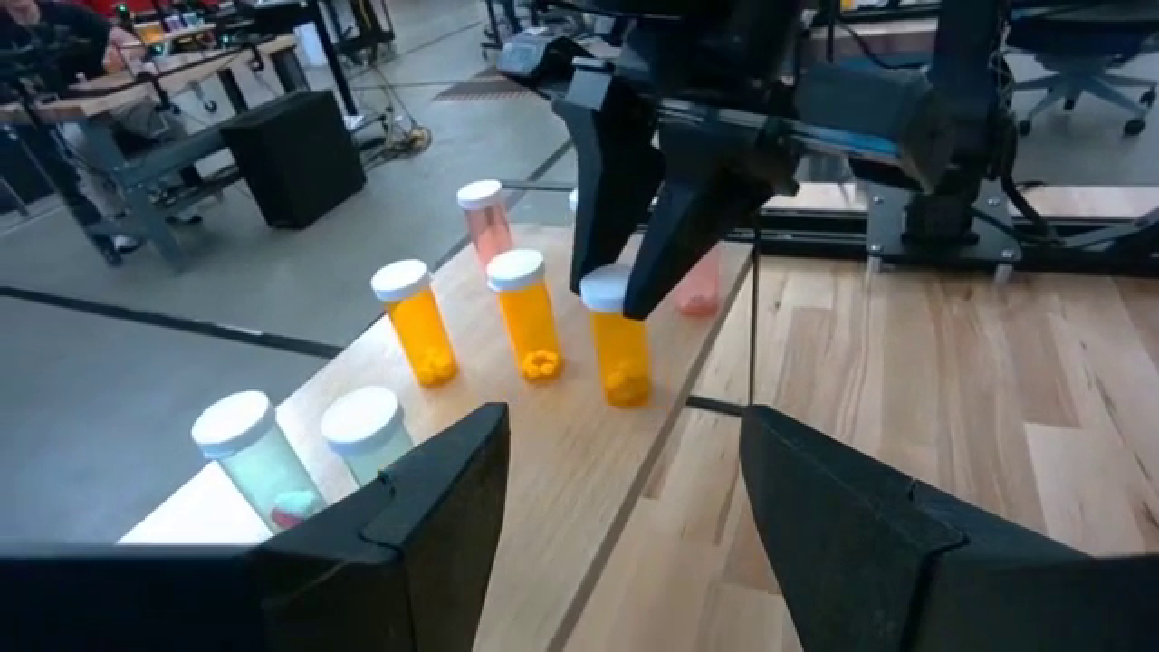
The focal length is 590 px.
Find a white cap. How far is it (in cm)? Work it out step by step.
Location: (239, 417)
Edges: (220, 401), (247, 446)
Apparent span = sqrt((247 - 220)^2 + (446 - 401)^2) = 52 px
True span ≈ 2.0 cm
Distance = focal length * true span / apparent span = 590 * 2.0 / 52 = 22.7 cm
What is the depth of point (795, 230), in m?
0.63
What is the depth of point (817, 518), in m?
0.08
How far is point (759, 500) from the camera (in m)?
0.10
